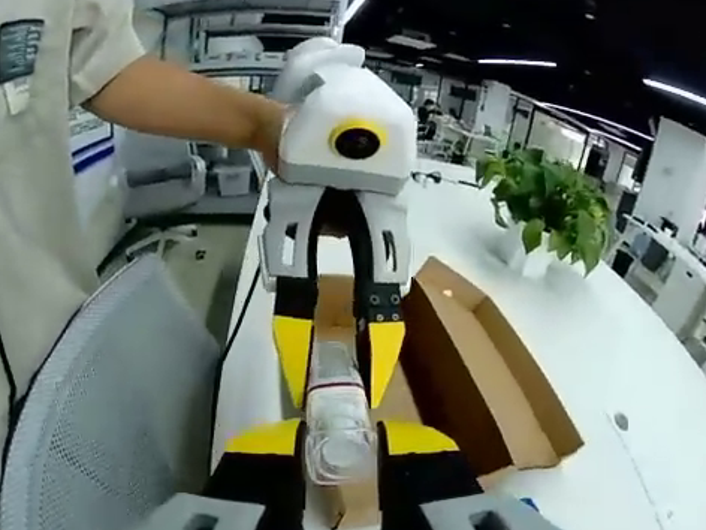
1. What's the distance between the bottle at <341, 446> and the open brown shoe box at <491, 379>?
About 280 millimeters.
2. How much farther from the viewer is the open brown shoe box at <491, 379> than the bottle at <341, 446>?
About 219 millimeters.
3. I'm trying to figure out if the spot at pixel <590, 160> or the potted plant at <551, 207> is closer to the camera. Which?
The potted plant at <551, 207>.
